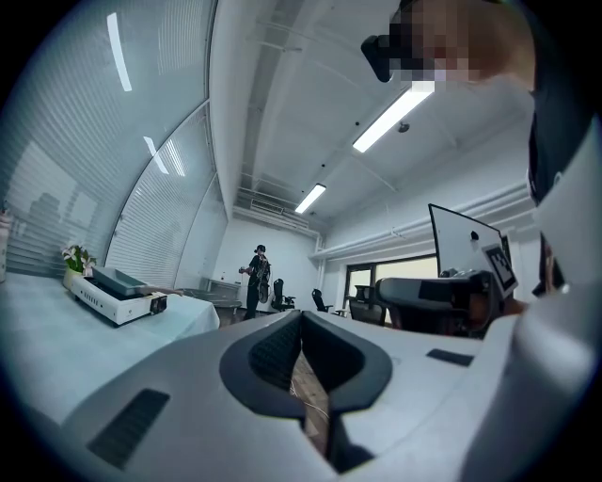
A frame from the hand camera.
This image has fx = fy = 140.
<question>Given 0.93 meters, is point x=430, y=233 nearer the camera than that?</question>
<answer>nope</answer>
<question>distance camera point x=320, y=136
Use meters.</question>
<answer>2.148 meters</answer>
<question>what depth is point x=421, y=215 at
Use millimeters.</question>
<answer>1961 millimeters</answer>
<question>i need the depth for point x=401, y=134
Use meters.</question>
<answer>1.674 meters</answer>
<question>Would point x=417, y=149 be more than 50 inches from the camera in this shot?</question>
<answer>yep</answer>
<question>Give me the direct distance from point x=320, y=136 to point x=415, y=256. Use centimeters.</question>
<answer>275.7 centimeters</answer>
